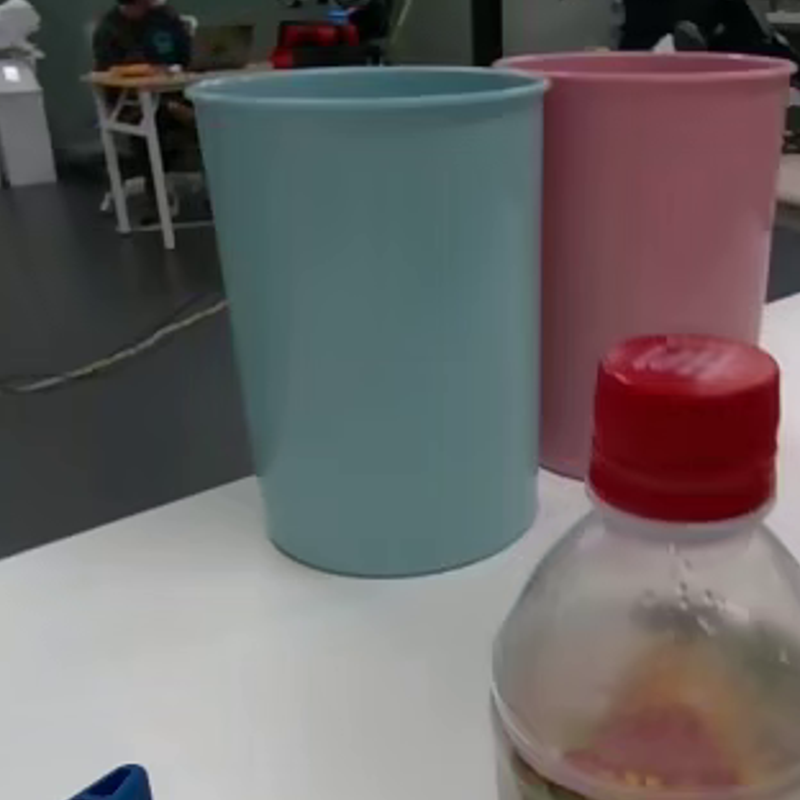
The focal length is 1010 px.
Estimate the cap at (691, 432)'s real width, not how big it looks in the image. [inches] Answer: 1.1
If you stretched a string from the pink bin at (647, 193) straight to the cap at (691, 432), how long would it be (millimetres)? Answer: 378
